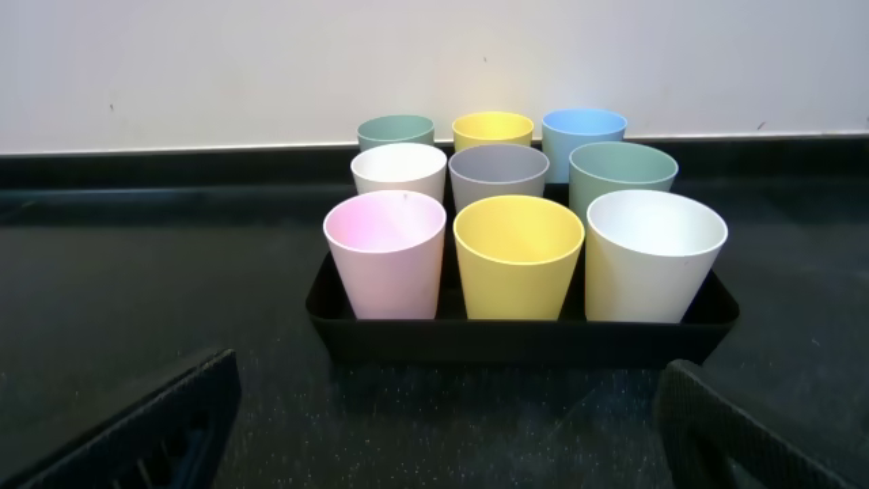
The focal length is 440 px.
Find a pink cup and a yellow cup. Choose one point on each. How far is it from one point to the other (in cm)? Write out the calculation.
Pink cup: at (384, 226), depth ~ 30.6 cm
Yellow cup: at (520, 232), depth ~ 29.8 cm
Offset across the image ~ 9.3 cm
Depth offset = 30.6 - 29.8 = 0.8 cm
Straight-line distance = sqrt(offset across the image**2 + depth offset**2) = sqrt(9.3**2 + 0.8**2) = 9.3 cm
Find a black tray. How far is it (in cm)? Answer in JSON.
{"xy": [577, 341], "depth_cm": 26.3}
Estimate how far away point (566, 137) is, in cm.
40.3
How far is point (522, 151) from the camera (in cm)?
37.4
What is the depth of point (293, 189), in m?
0.529
